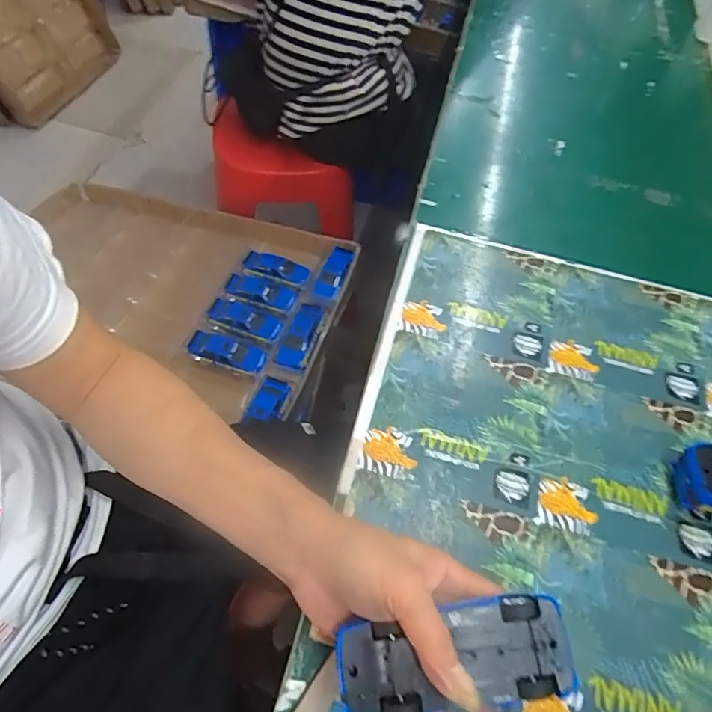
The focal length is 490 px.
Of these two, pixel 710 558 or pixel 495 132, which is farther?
pixel 495 132

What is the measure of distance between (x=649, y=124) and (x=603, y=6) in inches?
14.56

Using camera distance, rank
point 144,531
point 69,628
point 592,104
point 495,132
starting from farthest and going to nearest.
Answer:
point 592,104 > point 495,132 > point 144,531 > point 69,628

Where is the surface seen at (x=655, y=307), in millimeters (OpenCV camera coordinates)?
(312, -51, 506)

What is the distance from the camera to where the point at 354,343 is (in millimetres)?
1288

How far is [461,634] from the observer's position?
274 mm

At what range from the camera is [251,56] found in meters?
1.278

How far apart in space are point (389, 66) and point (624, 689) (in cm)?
92.7

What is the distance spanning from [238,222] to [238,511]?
791 mm

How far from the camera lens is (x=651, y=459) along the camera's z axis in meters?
0.410

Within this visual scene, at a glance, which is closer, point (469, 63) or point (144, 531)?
point (144, 531)

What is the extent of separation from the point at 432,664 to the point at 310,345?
616 mm

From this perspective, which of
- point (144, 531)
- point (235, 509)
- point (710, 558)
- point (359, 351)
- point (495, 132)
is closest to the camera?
point (235, 509)

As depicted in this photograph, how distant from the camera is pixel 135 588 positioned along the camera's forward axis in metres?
0.462

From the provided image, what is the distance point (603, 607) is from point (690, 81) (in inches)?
32.63

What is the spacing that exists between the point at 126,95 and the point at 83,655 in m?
2.035

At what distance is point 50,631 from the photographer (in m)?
0.406

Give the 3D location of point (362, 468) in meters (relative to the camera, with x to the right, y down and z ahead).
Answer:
(0.005, 0.090, 0.388)

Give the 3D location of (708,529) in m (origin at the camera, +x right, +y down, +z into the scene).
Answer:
(0.278, 0.137, 0.383)

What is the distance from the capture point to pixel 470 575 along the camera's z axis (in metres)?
0.306

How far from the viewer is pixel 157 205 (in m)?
1.058

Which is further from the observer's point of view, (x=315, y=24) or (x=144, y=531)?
(x=315, y=24)

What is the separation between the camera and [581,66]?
75.0 centimetres
